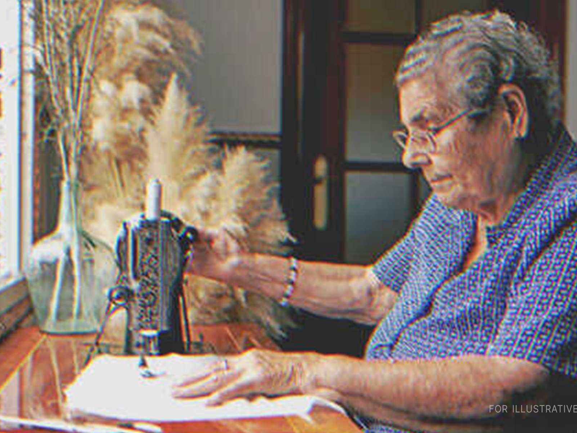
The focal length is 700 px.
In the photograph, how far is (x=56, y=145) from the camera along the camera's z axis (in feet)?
6.16

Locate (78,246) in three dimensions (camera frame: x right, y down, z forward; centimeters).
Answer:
(-44, 6, 147)

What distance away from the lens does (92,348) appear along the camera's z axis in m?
1.21

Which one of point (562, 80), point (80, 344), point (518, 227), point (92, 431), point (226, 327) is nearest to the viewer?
point (92, 431)

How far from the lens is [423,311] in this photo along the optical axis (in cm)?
124

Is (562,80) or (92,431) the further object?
(562,80)

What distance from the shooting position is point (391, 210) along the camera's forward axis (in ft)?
10.0

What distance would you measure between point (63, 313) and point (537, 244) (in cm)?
95

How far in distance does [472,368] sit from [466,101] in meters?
0.43

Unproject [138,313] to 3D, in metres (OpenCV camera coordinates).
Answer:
(-0.25, 0.16, 1.18)

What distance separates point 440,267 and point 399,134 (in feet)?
0.87

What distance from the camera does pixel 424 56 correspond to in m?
1.18

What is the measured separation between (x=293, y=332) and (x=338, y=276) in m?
1.29

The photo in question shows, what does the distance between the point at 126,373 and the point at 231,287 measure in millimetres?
670

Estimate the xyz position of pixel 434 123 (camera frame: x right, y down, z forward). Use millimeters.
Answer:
(246, -157, 1187)

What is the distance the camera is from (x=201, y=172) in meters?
1.97

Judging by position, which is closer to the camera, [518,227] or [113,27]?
[518,227]

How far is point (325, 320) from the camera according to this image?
2.86m

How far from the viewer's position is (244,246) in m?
1.67

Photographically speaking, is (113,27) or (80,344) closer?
(80,344)

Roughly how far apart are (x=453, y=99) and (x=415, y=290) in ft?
1.21

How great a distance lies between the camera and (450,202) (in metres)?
1.24

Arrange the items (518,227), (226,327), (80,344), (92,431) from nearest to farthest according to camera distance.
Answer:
1. (92,431)
2. (518,227)
3. (80,344)
4. (226,327)
